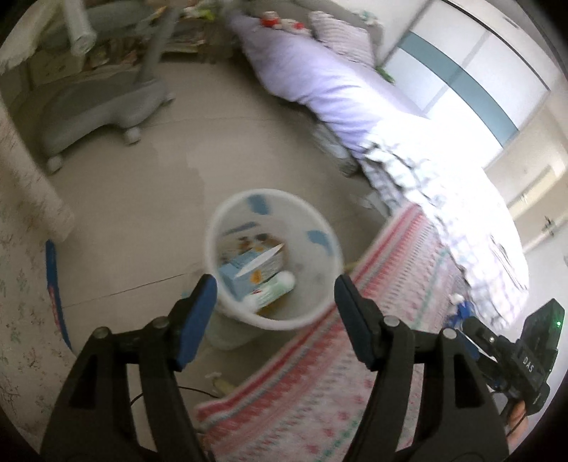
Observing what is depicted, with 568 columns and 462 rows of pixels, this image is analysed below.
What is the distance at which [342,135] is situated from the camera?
668 millimetres

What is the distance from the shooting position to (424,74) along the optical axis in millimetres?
1588

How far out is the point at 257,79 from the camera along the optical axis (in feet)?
3.955

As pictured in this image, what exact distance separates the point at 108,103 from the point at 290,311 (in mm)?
846

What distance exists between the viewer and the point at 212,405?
17.0cm

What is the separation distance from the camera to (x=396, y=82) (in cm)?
191.8

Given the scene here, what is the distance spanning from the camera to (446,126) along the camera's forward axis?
1.617m

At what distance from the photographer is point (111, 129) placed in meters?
0.586

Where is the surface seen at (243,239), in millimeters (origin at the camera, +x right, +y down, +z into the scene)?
(-55, 26, 384)

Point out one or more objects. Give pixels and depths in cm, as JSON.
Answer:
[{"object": "pink patterned rug", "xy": [337, 355], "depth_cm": 21.3}, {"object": "lavender-sheeted bed", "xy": [320, 82], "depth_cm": 67.5}, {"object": "grey wheeled chair", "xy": [107, 103], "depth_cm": 50.3}]

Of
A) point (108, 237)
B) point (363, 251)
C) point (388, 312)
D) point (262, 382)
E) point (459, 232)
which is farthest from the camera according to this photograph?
point (363, 251)

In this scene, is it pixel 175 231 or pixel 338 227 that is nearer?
pixel 175 231

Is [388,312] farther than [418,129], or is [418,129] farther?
[418,129]

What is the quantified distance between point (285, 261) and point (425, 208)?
1.239 feet

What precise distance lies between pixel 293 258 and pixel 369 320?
29.1cm

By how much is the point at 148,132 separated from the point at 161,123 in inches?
2.77

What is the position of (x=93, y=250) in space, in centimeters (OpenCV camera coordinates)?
(-45.6, 6.4, 40.7)

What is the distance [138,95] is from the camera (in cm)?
58.1
